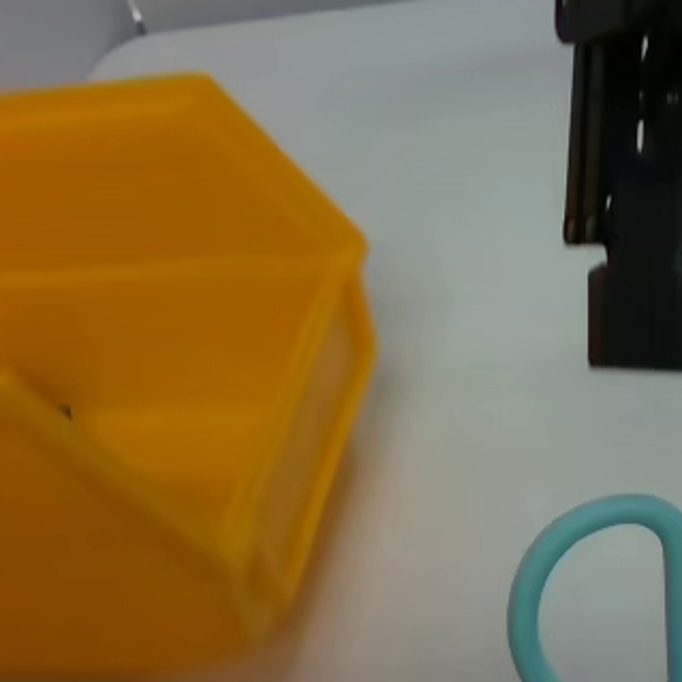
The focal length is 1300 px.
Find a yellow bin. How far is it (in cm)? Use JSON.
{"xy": [52, 332], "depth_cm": 43.7}
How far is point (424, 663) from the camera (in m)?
0.35
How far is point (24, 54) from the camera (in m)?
0.66
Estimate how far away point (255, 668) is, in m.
0.36
